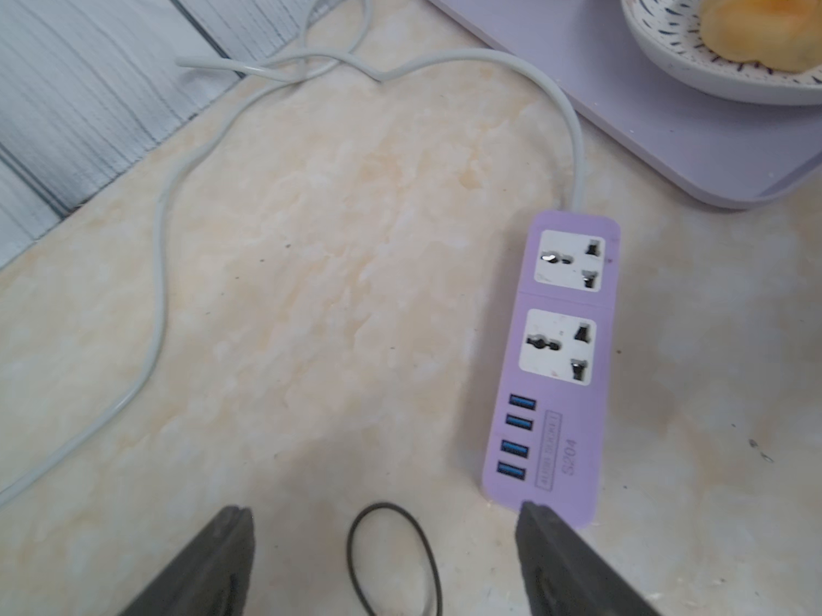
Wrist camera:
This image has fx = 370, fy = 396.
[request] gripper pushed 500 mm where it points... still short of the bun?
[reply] no
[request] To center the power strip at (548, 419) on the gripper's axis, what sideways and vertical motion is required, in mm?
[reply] right 82 mm; down 32 mm
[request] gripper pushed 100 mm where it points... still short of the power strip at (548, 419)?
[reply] no
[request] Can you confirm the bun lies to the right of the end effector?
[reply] yes
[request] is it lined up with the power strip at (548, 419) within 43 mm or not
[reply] no
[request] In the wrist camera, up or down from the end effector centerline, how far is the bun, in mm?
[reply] up 130 mm
